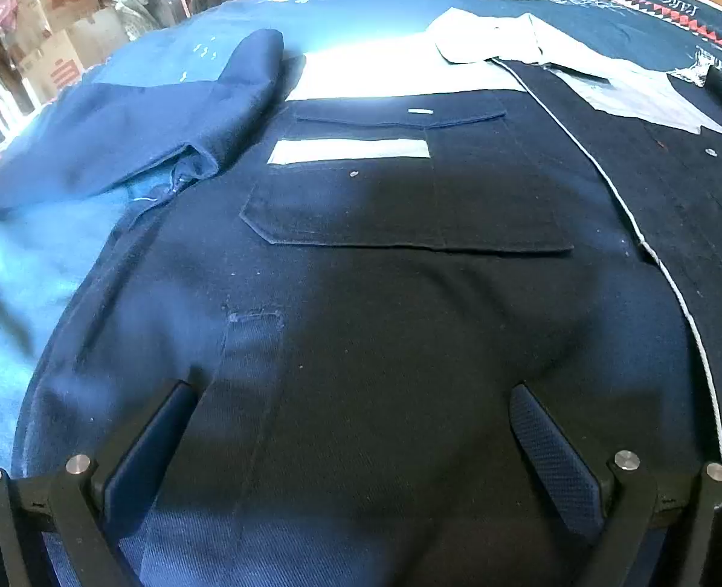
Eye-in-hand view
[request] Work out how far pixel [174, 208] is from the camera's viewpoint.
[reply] 15.5 cm.
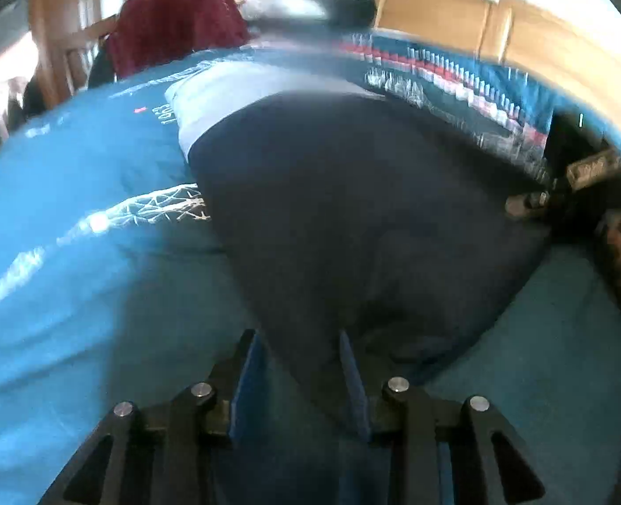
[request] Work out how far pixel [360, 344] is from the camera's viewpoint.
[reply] 9.6 cm.
